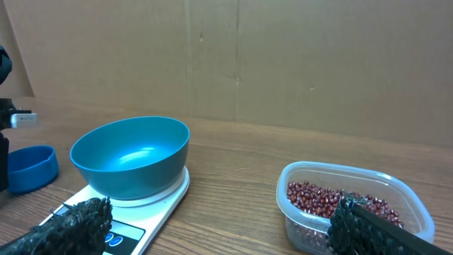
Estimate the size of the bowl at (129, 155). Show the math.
Actual size ≈ 13.4 cm
Edge pixels: (80, 171), (187, 145)
Apparent size = sqrt((187 - 80)^2 + (171 - 145)^2) = 110 px
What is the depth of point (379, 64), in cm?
50.4
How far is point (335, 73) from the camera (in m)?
0.539
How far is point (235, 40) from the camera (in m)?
0.581
